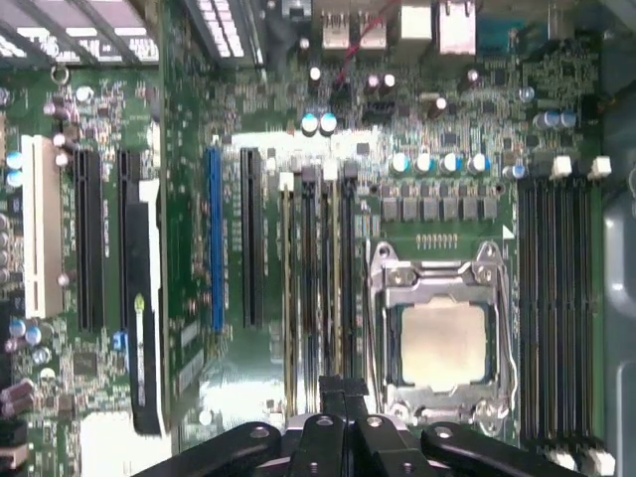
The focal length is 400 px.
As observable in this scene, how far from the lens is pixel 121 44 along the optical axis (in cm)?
17.8

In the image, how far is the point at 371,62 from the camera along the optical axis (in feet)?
0.660

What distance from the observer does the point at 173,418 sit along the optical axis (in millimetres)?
143

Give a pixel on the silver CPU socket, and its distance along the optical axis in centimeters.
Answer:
(443, 344), 19.9 centimeters

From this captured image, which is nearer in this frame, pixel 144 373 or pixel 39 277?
pixel 144 373

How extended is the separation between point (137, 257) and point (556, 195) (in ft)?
0.656

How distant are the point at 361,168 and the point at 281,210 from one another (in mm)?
46

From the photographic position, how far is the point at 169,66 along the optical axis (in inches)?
5.35

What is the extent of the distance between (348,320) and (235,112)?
0.121 metres

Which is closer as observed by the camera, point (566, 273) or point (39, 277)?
point (39, 277)

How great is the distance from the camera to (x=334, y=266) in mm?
202

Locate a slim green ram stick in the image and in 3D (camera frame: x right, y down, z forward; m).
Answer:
[344,278], at (0.014, 0.018, 0.202)

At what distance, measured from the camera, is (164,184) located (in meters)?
0.131

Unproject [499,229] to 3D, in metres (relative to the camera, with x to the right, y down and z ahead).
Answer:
(0.096, -0.008, 0.207)

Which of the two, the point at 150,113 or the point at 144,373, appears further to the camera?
the point at 150,113

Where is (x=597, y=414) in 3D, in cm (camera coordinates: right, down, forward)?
(14.9, 9.0, 20.6)

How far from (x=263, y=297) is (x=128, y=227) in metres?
0.086

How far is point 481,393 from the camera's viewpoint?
7.90 inches

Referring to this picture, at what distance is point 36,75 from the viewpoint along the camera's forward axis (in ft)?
0.647
